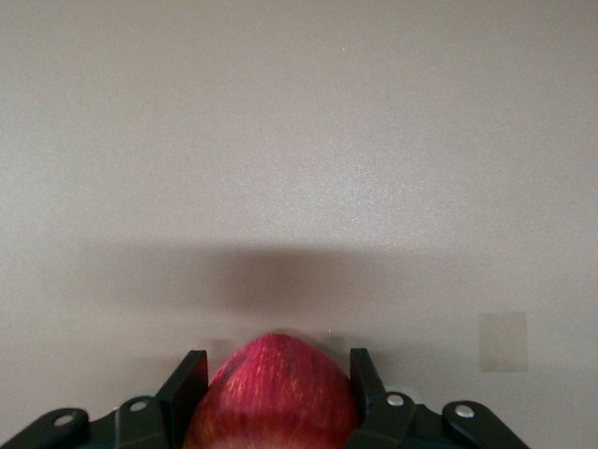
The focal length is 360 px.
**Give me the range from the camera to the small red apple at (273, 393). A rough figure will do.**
12 cm

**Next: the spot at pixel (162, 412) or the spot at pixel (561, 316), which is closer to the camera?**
The spot at pixel (162, 412)

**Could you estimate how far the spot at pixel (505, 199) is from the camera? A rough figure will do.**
17 cm

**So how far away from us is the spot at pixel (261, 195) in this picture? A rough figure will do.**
18 cm

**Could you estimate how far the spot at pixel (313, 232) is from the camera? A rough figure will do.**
18 cm

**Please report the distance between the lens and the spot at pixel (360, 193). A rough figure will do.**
18 cm

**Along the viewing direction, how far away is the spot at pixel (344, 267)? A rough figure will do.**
17 cm

